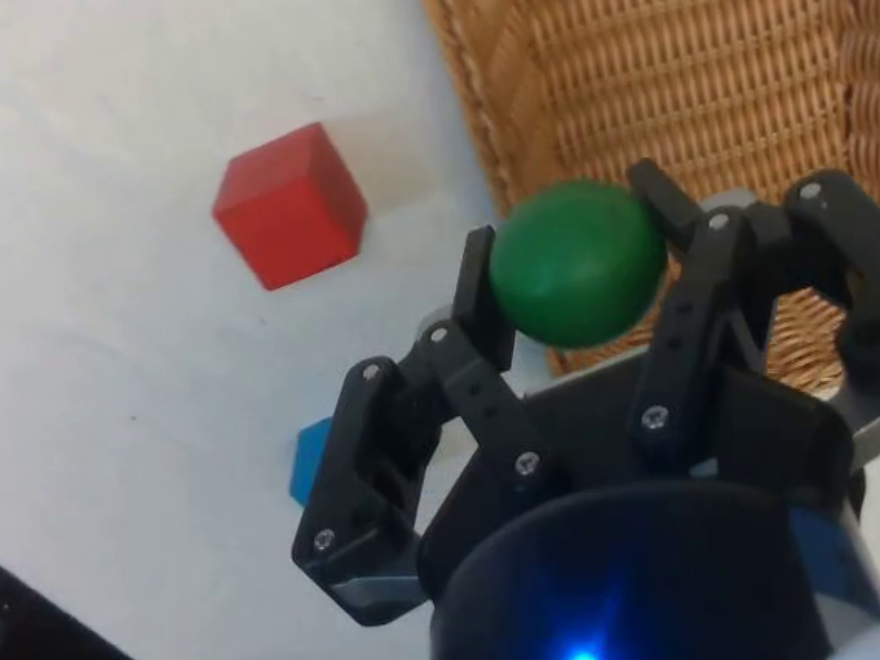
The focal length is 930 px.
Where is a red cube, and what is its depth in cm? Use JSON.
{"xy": [290, 207], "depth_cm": 41.1}
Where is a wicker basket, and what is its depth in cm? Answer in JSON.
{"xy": [742, 79], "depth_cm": 41.4}
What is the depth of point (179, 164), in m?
0.45
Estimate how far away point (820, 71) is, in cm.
41.6
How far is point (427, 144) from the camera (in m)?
0.45
